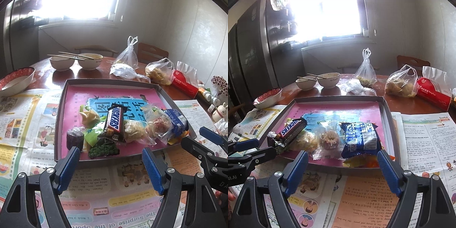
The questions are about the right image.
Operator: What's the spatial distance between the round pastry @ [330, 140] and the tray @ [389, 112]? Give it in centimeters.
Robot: About 16.4 centimeters
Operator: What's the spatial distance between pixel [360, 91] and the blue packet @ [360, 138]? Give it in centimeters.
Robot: About 24.8 centimeters
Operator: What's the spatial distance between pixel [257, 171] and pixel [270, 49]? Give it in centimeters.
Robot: About 98.8 centimeters
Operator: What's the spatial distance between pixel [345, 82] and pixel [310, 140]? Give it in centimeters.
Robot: About 45.4 centimeters
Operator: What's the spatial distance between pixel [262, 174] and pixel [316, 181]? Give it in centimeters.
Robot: About 13.6 centimeters
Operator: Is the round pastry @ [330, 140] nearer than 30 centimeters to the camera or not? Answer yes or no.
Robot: Yes
